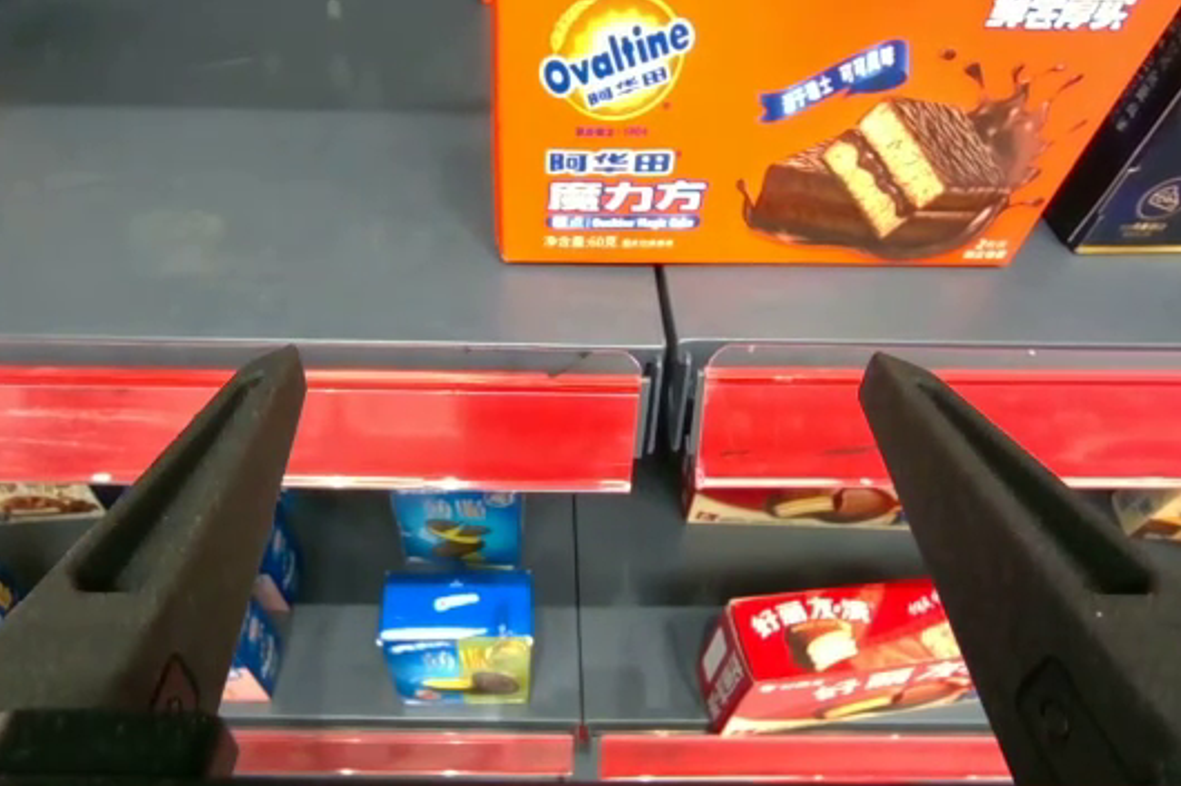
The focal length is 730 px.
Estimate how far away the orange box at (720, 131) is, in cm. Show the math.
True size ≈ 17.9 cm
Endpoints: (493, 131), (1095, 131)
Size in the image = 1095 − 493 = 602 px
Depth = focal length × true size ÷ size in the image = 730 × 17.9 ÷ 602 = 21.7 cm
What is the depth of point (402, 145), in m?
0.297
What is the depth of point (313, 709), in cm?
54.7
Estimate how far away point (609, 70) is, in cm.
20.2
